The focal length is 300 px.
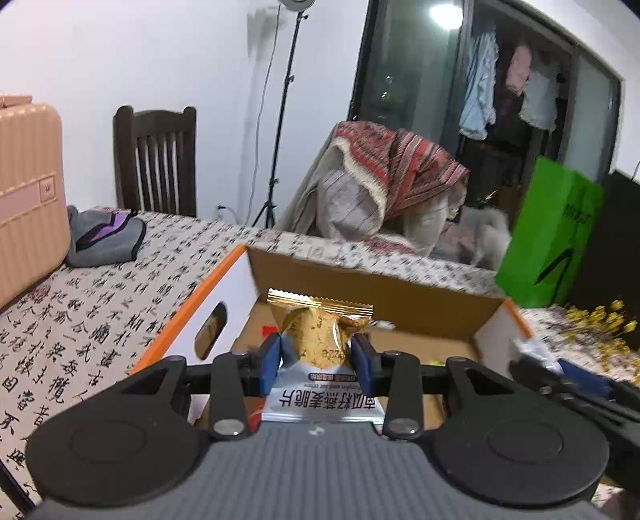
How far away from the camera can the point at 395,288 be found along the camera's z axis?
0.330 m

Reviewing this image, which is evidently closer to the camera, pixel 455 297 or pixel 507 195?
pixel 455 297

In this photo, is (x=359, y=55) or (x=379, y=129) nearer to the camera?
(x=379, y=129)

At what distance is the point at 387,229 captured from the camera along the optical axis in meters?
1.144

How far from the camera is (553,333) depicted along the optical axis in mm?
390

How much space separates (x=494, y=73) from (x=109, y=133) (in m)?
2.746

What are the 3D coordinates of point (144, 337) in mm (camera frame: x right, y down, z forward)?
(-178, 72, 264)

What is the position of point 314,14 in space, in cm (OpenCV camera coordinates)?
(-1.8, -140.6, 123.0)

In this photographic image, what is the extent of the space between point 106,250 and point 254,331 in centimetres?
27.3

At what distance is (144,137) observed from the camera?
2.154 ft

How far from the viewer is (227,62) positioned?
1.105 meters

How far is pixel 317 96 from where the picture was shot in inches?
58.79

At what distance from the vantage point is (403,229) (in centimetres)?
117.9

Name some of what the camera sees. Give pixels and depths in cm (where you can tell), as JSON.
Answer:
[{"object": "grey pouch", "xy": [104, 236], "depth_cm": 39.3}, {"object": "gold-topped oat crisp packet", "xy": [319, 340], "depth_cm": 14.2}, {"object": "pink case", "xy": [27, 191]}, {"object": "open cardboard box", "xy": [371, 283], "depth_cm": 33.1}]

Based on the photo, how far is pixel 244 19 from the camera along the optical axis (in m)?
1.074

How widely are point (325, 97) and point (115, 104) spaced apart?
126.3 cm

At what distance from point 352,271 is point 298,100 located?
4.786 ft

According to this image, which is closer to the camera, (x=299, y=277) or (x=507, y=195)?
(x=299, y=277)
